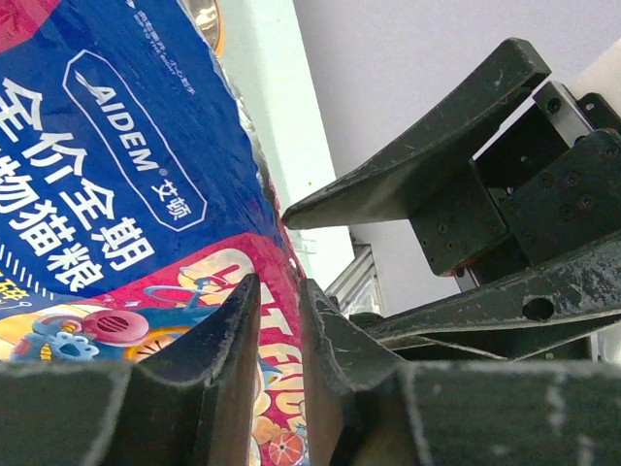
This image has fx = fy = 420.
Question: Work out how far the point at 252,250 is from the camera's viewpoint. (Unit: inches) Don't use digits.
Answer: Seven inches.

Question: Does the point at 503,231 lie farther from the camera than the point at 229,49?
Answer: No.

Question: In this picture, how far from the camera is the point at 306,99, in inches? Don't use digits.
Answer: Thirty-one inches.

